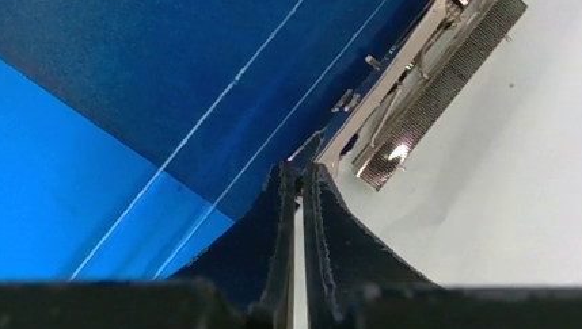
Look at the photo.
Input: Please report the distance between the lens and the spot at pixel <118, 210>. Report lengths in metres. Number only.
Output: 0.165
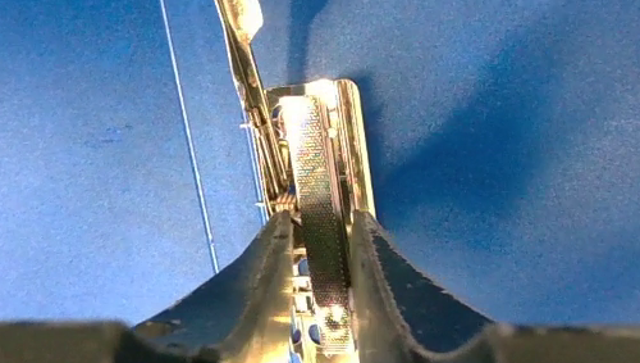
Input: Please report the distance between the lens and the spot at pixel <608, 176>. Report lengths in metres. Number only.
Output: 0.149
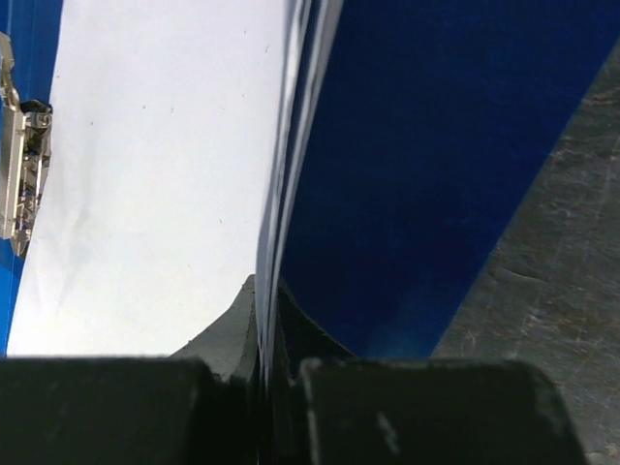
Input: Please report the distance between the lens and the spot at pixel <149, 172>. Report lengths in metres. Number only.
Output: 0.179
